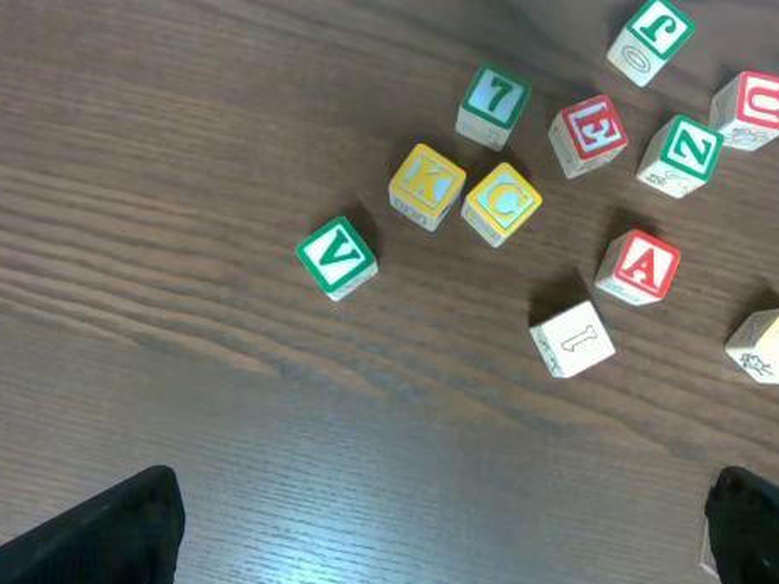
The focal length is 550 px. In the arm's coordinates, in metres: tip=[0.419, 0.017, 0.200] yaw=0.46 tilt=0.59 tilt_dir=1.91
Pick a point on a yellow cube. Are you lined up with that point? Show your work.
Yellow cube: at (502, 202)
Where the gripper would land: (406, 418)
Offset right in the image: about 0.046 m
Offset up in the image: about 0.111 m
Image right, in the arm's axes = (cos(yaw), sin(yaw)) = (cos(0.46), sin(0.46)) = (0.896, 0.444)
Image up, in the arm's axes = (-sin(yaw), cos(yaw)) = (-0.444, 0.896)
Move = offset right * image right + offset up * image up = 0.046 * (0.896, 0.444) + 0.111 * (-0.444, 0.896) = (-0.008, 0.120) m
Goal = tip + move = (0.419, 0.017) + (-0.008, 0.120) = (0.411, 0.137) m
Distance to move = sqrt((-0.008)^2 + 0.120^2) = 0.120 m
Lined up (within 0.02 m)? 0.120 >= 0.02, so no
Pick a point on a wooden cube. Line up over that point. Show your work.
Wooden cube: at (778, 347)
Where the gripper would land: (406, 418)
Offset right in the image: about 0.191 m
Offset up in the image: about 0.039 m
Image right, in the arm's axes = (cos(yaw), sin(yaw)) = (cos(0.46), sin(0.46)) = (0.896, 0.444)
Image up, in the arm's axes = (-sin(yaw), cos(yaw)) = (-0.444, 0.896)
Move = offset right * image right + offset up * image up = 0.191 * (0.896, 0.444) + 0.039 * (-0.444, 0.896) = (0.154, 0.120) m
Goal = tip + move = (0.419, 0.017) + (0.154, 0.120) = (0.573, 0.137) m
Distance to move = sqrt(0.154^2 + 0.120^2) = 0.195 m
Lined up before moving (within 0.02 m)? 0.195 >= 0.02, so no
